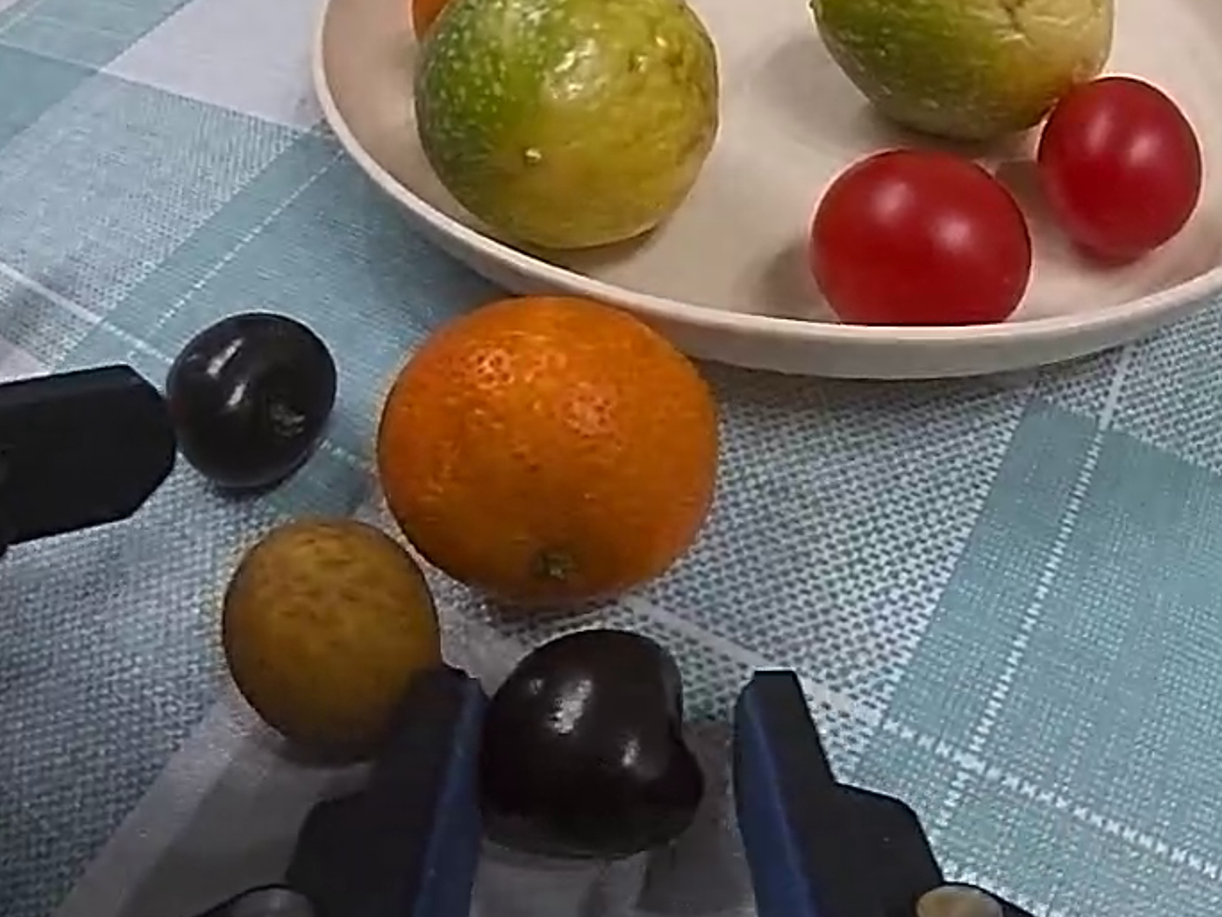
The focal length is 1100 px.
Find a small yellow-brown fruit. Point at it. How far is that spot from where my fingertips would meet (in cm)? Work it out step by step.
Where the fingertips would meet: at (617, 746), depth ≈ 12.9 cm
Small yellow-brown fruit: at (329, 630), depth ≈ 11.9 cm
Ahead = object depth − fingertip depth = 11.9 − 12.9 = -1.0 cm
Right of the fingertips ≈ -3.2 cm
Down from the fingertips ≈ -1.6 cm
Straight-line distance = √(ahead² + right² + down²) = √((-1.0)² + (-3.2)² + (-1.6)²) = 3.7 cm
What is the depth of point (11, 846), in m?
0.128
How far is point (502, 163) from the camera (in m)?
0.150
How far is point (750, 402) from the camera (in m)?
0.165
